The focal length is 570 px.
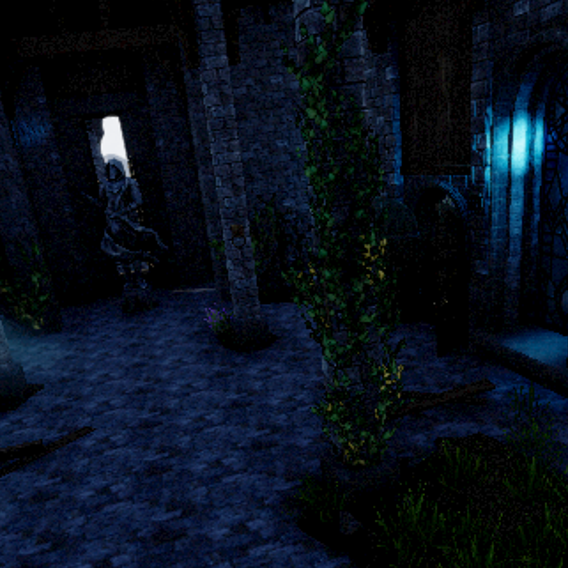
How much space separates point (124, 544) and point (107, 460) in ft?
6.76

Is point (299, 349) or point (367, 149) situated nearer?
point (367, 149)

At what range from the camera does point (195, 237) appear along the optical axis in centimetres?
1852

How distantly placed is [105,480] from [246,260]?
5459 millimetres

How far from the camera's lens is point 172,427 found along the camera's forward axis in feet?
28.0

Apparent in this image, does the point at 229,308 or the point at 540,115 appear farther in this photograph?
the point at 229,308

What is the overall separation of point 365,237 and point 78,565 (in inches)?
176

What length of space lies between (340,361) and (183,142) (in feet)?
45.1

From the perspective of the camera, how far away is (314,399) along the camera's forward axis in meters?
9.02

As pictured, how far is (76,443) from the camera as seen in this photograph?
27.3 feet

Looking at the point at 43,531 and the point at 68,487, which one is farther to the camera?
the point at 68,487

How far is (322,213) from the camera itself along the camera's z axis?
532cm

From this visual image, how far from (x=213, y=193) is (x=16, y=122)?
242 inches

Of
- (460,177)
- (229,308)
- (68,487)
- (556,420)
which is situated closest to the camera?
(68,487)

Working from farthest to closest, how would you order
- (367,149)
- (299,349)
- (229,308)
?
(229,308) → (299,349) → (367,149)

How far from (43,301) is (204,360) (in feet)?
18.7

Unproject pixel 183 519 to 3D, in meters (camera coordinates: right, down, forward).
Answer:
(-1.17, 2.73, 6.16)

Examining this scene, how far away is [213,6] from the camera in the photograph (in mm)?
10457

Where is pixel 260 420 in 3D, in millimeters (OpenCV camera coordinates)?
(-369, 2127, 8467)

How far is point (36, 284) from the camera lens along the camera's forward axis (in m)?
14.4

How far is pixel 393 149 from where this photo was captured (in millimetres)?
12002

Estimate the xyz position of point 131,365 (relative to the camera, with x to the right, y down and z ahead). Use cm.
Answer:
(-322, 176, 1160)

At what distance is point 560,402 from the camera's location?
26.4 feet
